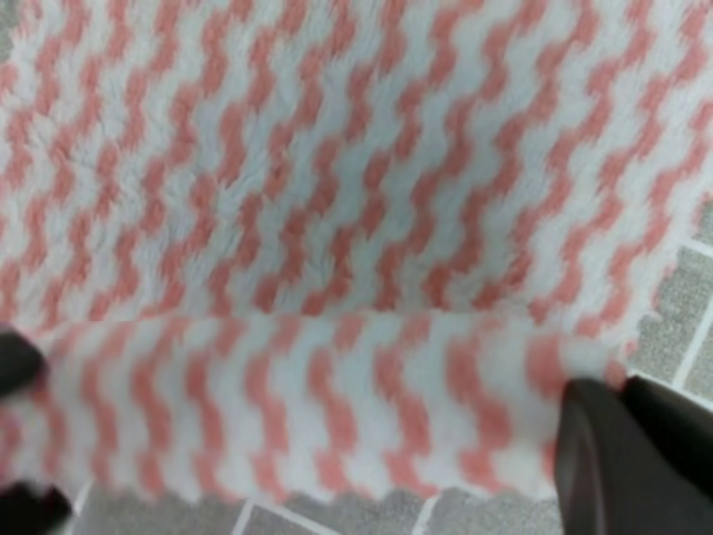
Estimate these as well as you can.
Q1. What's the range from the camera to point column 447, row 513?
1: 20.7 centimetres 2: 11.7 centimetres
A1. 1

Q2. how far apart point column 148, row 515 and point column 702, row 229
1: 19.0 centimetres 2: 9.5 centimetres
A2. 1

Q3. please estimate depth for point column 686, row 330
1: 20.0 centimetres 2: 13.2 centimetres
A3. 1

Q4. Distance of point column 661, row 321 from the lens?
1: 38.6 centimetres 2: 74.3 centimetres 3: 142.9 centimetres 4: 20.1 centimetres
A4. 4

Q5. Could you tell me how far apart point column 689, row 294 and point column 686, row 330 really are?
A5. 1.0 centimetres.

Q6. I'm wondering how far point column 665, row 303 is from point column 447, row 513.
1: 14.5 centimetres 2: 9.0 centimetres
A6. 2

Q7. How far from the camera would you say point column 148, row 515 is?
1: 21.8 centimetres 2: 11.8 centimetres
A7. 1

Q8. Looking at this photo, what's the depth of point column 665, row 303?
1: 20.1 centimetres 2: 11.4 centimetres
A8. 1

